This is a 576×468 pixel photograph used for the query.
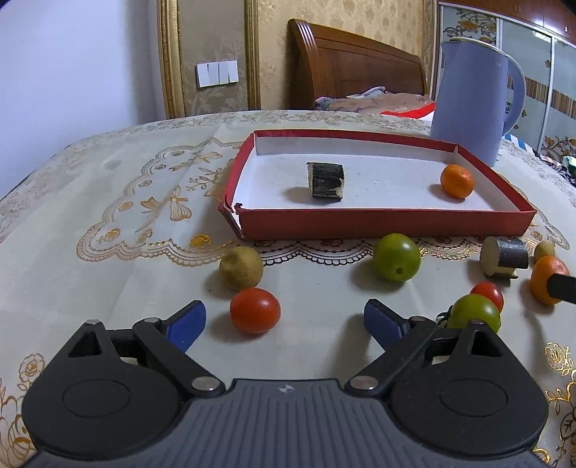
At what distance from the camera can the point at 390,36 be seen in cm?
157.6

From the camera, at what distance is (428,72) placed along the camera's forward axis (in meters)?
2.280

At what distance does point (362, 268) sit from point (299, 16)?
4.490ft

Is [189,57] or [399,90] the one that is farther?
[399,90]

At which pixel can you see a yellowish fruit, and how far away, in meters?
[240,268], 0.164 meters

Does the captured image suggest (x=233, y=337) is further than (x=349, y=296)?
No

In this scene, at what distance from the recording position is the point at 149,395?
0.051 metres

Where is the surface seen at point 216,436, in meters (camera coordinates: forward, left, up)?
(0.042, 0.014, -0.039)

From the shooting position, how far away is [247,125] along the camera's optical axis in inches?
19.21

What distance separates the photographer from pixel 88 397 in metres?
0.044

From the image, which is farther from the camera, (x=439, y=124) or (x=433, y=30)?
(x=433, y=30)

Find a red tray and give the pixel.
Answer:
(382, 220)

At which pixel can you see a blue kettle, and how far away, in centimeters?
(472,97), 33.7 centimeters

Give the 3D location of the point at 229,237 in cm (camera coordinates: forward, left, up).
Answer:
(22.0, 4.6, 0.1)

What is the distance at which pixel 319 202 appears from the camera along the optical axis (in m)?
0.261

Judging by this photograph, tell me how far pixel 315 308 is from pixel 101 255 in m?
0.188

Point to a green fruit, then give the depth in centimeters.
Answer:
(396, 257), 16.6 centimeters

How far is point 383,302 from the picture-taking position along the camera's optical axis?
168 millimetres

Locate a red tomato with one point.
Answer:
[255, 310]

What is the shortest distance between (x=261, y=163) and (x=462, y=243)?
251 millimetres

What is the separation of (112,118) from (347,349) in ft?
3.211

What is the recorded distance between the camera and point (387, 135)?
0.347m
